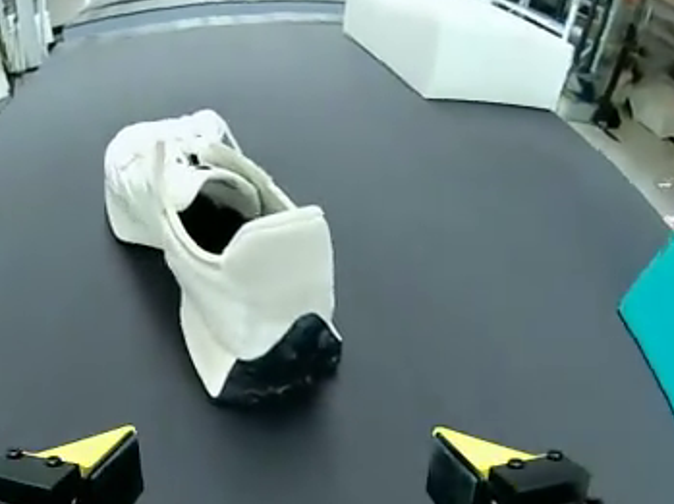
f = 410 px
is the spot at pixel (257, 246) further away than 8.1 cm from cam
Yep.
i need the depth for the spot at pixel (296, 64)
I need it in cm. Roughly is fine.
63 cm.
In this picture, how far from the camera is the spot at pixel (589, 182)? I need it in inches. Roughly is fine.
20 in.
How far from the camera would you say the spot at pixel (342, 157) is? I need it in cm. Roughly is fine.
43 cm.
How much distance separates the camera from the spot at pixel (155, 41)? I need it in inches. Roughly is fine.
28 in.
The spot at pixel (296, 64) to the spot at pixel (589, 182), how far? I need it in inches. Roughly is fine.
20 in.
